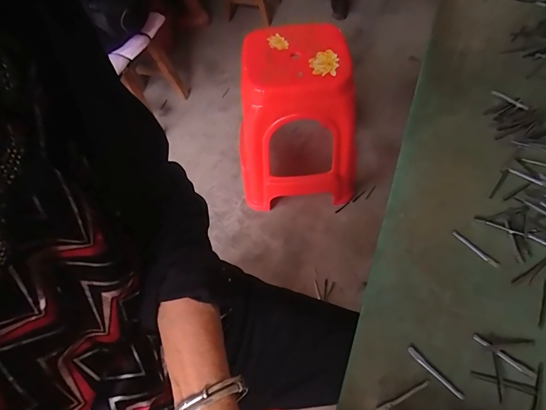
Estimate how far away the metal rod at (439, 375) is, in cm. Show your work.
Opposite edges: (408, 346), (462, 400)
Physical size: about 8.4 cm
Size in pixels = sqrt((462 - 408)^2 + (400 - 346)^2) = 76 px
Focal length: about 340 px
Distance = focal length * physical size / size in pixels = 340 * 8.4 / 76 = 37.6 cm
